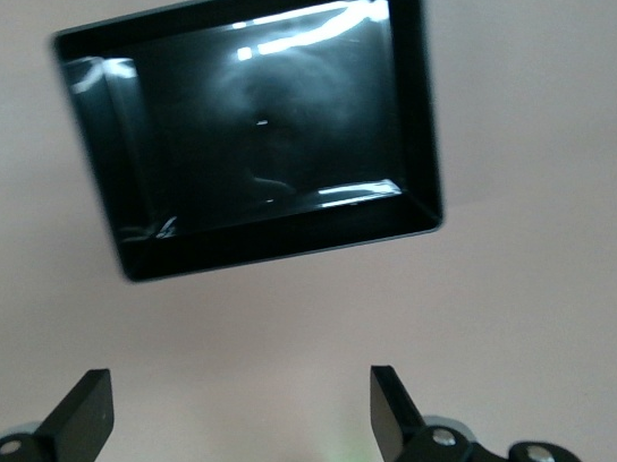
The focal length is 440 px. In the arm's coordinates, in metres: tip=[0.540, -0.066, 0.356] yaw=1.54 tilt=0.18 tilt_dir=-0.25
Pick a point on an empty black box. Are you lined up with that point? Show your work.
Empty black box: at (280, 242)
Spot straight below the gripper: (270, 177)
Error right in the image ≈ 0.012 m
Error up in the image ≈ -0.059 m
Image right, in the arm's axes = (cos(yaw), sin(yaw)) = (cos(1.54), sin(1.54)) = (0.031, 1.000)
Image up, in the arm's axes = (-sin(yaw), cos(yaw)) = (-1.000, 0.031)
Move = error right × image right + error up × image up = 0.012 × (0.031, 1.000) + (-0.059) × (-1.000, 0.031) = (0.059, 0.010) m
Target = tip + move = (0.540, -0.066) + (0.059, 0.010) = (0.599, -0.056) m
Length of the move = √(0.059² + 0.010²) = 0.060 m
Lined up (within 0.02 m)? 0.060 ≥ 0.02, so no
